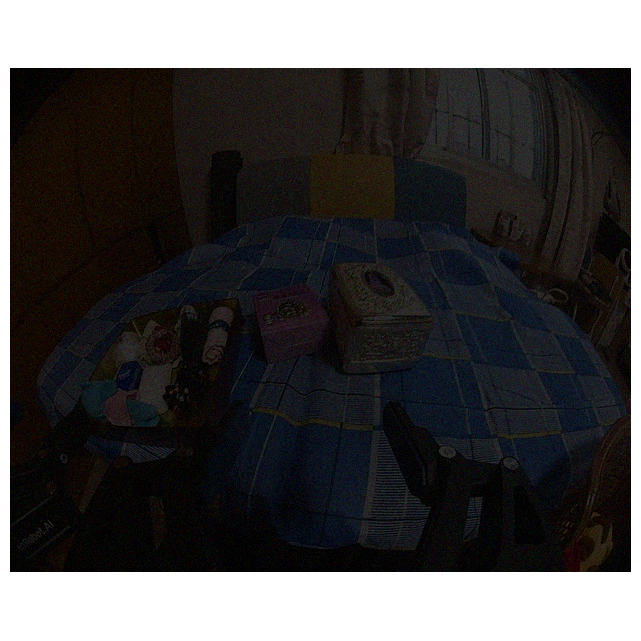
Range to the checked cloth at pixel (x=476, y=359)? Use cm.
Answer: Approx. 35.6 centimetres.
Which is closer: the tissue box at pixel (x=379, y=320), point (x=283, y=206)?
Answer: The tissue box at pixel (x=379, y=320).
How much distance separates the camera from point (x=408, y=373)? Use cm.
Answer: Approx. 34.1 centimetres.
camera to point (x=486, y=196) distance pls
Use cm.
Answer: Approx. 97.5 centimetres.
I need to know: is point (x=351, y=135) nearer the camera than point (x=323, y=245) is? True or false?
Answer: False.
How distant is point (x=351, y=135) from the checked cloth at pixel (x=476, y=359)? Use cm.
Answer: Approx. 121.0 centimetres.
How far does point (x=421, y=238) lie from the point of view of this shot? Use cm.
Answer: Approx. 73.9 centimetres.
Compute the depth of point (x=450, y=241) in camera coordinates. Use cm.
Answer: Approx. 67.4 centimetres.
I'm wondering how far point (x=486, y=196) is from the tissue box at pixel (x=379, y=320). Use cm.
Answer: Approx. 146.6 centimetres.
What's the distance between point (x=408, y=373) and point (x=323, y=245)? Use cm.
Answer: Approx. 53.0 centimetres.
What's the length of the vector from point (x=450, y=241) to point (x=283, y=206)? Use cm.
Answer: Approx. 74.3 centimetres.
